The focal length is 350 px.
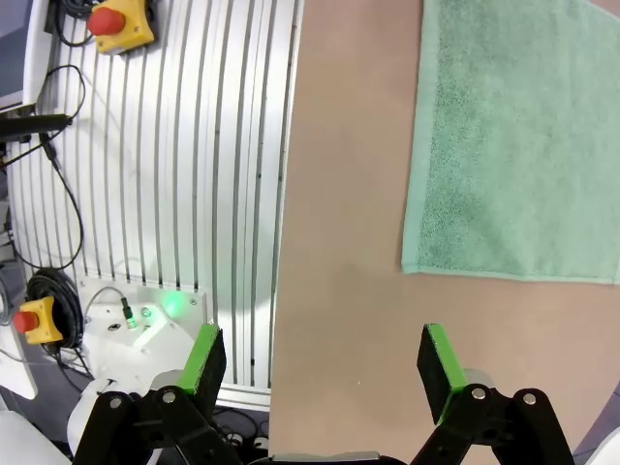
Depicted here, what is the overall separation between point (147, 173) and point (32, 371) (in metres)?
0.56

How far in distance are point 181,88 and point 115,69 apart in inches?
4.74

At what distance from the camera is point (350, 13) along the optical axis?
0.28 metres

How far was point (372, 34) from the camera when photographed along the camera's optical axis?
28.1 centimetres

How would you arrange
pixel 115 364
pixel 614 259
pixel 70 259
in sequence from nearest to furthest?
pixel 614 259, pixel 115 364, pixel 70 259

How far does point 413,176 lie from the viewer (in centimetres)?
31.9

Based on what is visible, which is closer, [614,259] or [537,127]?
[537,127]

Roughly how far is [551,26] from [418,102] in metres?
0.19

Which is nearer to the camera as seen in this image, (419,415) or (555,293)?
(555,293)

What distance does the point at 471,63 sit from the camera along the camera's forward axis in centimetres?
28.4

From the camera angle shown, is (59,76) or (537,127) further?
(59,76)

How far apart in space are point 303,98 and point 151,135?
264mm

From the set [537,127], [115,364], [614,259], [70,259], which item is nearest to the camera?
[537,127]

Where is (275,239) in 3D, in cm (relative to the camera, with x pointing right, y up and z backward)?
(-5.0, -0.2, -48.9)

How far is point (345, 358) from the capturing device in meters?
0.38

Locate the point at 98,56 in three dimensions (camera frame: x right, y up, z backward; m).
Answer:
(-0.323, 0.275, -0.413)

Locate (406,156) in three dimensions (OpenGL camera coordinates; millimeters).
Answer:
(88, 76, -314)

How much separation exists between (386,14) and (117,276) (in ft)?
1.74

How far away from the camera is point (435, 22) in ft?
0.90

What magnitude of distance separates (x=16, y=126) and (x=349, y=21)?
0.39 m

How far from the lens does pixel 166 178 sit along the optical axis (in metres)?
0.47

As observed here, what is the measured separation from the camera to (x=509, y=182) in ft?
1.04

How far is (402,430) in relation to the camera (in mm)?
415
